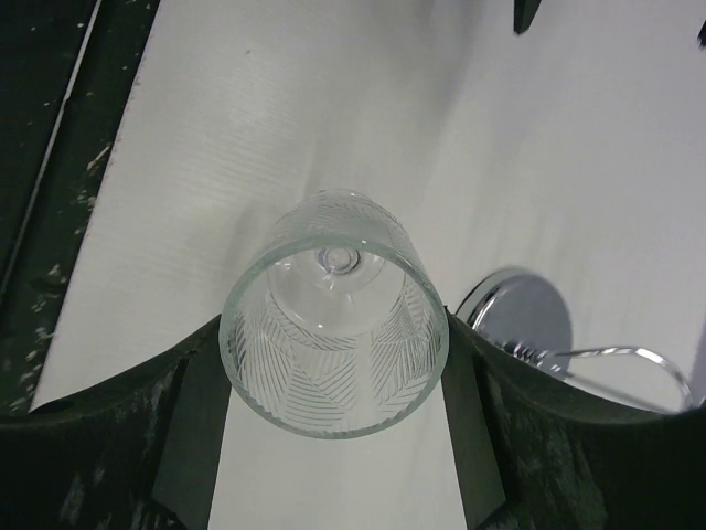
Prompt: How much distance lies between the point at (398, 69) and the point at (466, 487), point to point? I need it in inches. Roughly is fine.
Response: Going straight from the point at (398, 69) to the point at (466, 487) covers 12 in.

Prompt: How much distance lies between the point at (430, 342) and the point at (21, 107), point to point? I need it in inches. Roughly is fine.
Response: Going straight from the point at (430, 342) to the point at (21, 107) covers 9 in.

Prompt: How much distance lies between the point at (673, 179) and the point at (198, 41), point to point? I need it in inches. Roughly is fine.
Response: Going straight from the point at (673, 179) to the point at (198, 41) covers 21 in.

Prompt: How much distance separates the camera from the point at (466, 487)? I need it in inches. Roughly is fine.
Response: The camera sees the point at (466, 487) at a depth of 4 in.

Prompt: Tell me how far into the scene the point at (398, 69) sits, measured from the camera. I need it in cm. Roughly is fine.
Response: In camera coordinates, the point at (398, 69) has a depth of 32 cm.

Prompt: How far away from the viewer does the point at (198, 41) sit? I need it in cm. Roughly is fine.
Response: The point at (198, 41) has a depth from the camera of 26 cm.

